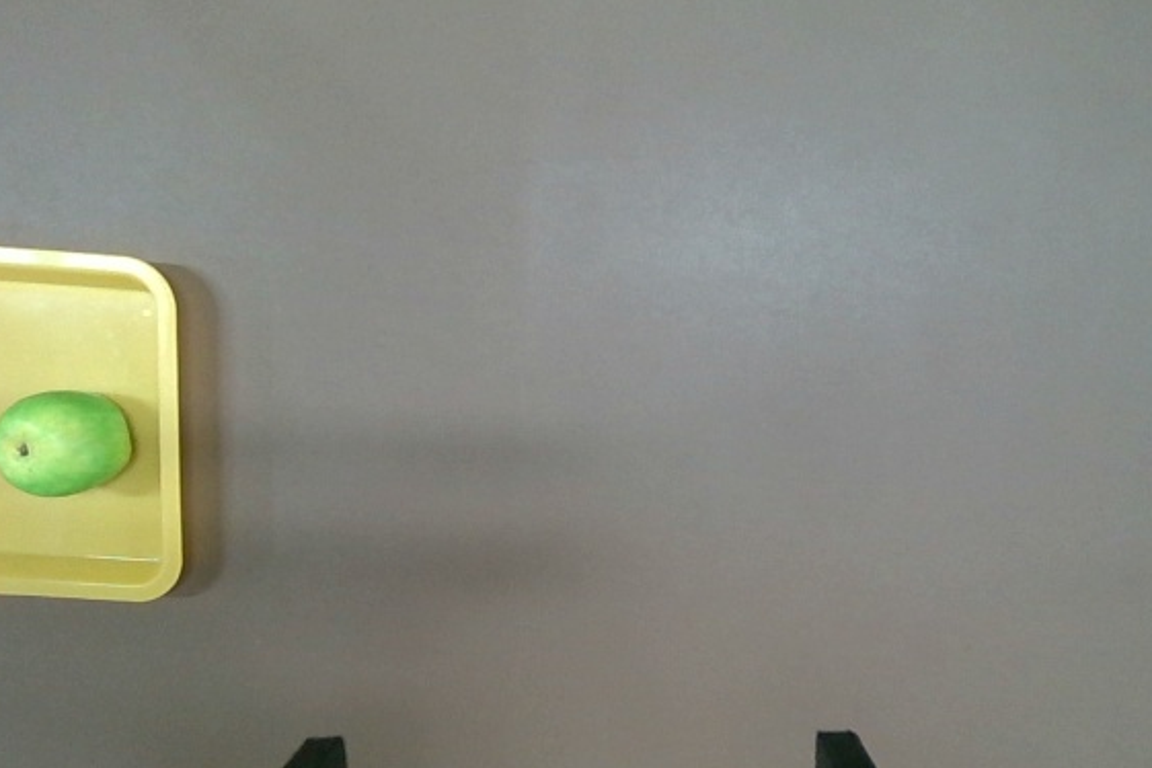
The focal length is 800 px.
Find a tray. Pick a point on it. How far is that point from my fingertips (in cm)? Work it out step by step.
Where the fingertips would meet: pixel (583, 748), depth ≈ 16.4 cm
Tray: pixel (62, 321), depth ≈ 60.3 cm
Ahead = object depth − fingertip depth = 60.3 − 16.4 = 43.9 cm
Right of the fingertips ≈ -42.8 cm
Down from the fingertips ≈ -16.5 cm
Total distance = √(ahead² + right² + down²) = √(43.9² + (-42.8)² + (-16.5)²) = 63.5 cm
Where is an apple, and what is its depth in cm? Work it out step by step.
Pixel: (62, 444)
Edges: (60, 391), (60, 495)
Apparent size = 495 − 391 = 104 px
True size ≈ 7.6 cm
Distance = focal length × true size / apparent size = 800 × 7.6 / 104 = 58.5 cm
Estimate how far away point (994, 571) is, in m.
0.654
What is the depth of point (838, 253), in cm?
60.6
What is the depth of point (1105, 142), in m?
0.594
